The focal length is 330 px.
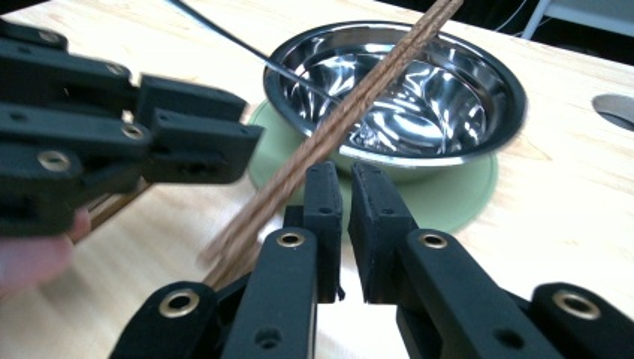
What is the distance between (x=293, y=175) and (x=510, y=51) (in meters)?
0.301

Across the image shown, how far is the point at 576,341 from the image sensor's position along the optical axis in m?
0.046

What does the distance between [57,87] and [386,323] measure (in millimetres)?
153

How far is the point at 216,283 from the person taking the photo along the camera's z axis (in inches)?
5.44

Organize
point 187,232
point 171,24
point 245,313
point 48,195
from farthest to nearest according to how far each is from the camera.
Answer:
point 171,24 > point 187,232 > point 48,195 > point 245,313

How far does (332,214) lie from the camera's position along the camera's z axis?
6.8 centimetres

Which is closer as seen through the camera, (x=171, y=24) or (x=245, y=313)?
(x=245, y=313)

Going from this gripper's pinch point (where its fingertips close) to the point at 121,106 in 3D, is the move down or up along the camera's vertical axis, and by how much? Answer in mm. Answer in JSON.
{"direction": "up", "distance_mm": 33}

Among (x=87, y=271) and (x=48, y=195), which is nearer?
(x=48, y=195)

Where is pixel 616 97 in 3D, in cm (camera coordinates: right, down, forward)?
(24.3, -6.6, 26.1)

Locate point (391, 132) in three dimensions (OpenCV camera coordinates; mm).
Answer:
(47, -29, 204)

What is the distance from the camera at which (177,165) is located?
0.106m

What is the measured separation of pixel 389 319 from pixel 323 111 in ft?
0.396

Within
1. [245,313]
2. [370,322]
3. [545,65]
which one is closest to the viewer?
[245,313]

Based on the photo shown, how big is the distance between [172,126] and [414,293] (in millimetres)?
83

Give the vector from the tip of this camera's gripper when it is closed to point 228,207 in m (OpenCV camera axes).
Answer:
(-0.057, 0.009, 0.066)

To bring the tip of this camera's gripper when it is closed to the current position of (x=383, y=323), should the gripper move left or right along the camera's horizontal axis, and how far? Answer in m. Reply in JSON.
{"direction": "right", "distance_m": 0.020}

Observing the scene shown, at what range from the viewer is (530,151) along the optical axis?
215 mm

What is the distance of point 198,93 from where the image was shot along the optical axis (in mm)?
124

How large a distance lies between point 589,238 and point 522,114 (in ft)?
0.260

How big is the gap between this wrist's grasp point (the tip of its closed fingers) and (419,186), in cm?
8.8

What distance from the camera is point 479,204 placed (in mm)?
179

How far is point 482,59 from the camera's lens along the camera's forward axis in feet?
0.632

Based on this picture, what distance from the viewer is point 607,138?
0.742ft

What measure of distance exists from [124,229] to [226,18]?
26.0 cm

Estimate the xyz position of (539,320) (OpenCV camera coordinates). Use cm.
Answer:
(3.6, 2.3, 5.3)

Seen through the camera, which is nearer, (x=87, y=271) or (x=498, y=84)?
(x=87, y=271)
